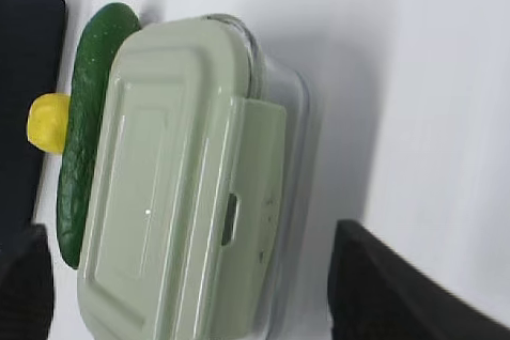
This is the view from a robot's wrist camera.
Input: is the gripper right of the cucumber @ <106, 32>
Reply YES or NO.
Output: YES
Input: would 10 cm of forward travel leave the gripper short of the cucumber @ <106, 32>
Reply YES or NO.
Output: YES
